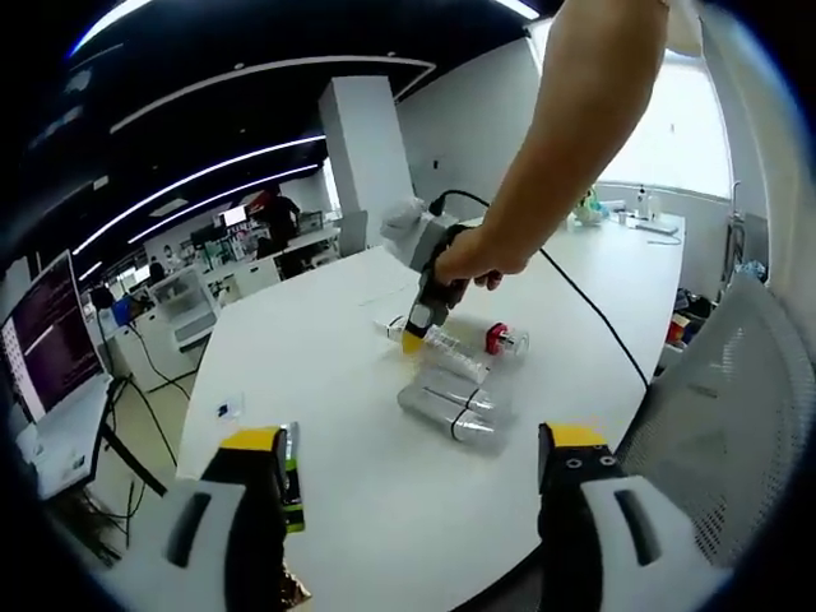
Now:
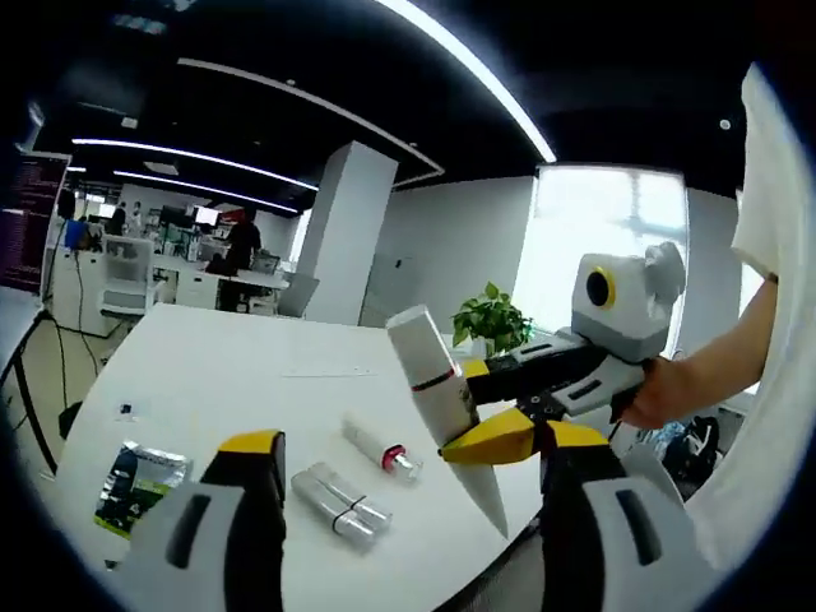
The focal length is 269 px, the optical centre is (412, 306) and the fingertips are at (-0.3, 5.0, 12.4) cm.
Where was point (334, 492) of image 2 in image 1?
[445, 396]
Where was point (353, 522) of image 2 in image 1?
[471, 423]
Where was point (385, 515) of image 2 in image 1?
[503, 404]
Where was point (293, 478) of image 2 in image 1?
[398, 397]
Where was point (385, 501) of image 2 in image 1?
[499, 389]
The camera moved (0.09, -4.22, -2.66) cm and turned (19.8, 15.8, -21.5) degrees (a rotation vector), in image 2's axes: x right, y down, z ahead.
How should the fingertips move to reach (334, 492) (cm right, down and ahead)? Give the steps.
In image 1: (445, 396)
Lens distortion: too large to triangulate
Depth ≈ 24.7 cm
Right of the camera ≈ -9.0 cm
Down from the camera ≈ 21.6 cm
From the fingertips = (right, down, depth) − fingertips = (-9.0, 21.6, 24.7) − (-0.3, 5.0, 12.4) = (-8.7, 16.6, 12.3) cm
Between the fingers? no
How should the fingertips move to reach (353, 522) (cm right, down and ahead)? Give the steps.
In image 1: (471, 423)
Lens distortion: too large to triangulate
Depth ≈ 21.2 cm
Right of the camera ≈ -6.3 cm
Down from the camera ≈ 22.9 cm
From the fingertips = (right, down, depth) − fingertips = (-6.3, 22.9, 21.2) − (-0.3, 5.0, 12.4) = (-6.0, 17.9, 8.8) cm
Between the fingers? no
